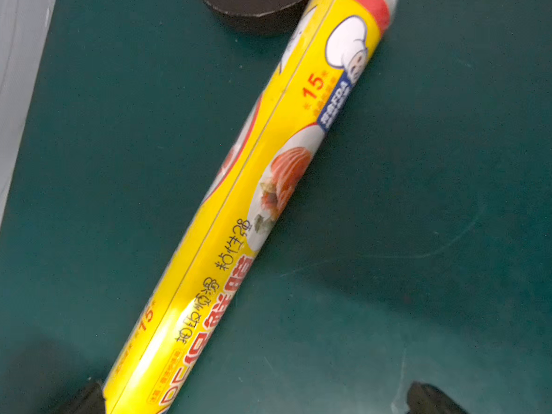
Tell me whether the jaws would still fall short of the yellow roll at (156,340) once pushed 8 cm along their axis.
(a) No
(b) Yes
a
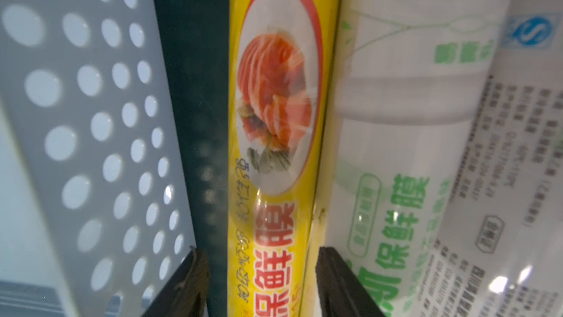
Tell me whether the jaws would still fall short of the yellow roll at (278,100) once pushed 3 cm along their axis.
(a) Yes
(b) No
b
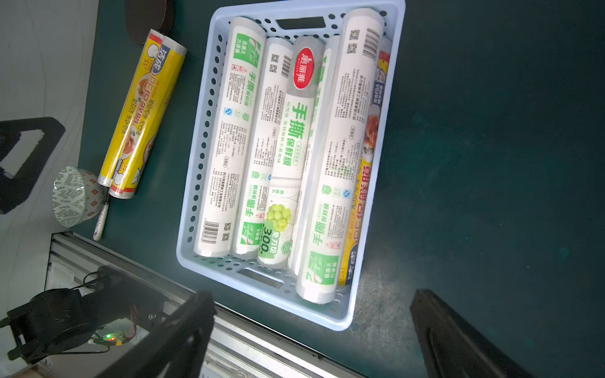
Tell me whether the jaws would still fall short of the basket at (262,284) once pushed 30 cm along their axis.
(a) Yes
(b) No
b
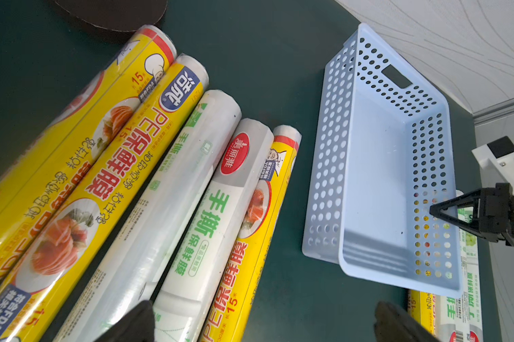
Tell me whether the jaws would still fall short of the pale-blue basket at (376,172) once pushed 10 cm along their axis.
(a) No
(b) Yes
b
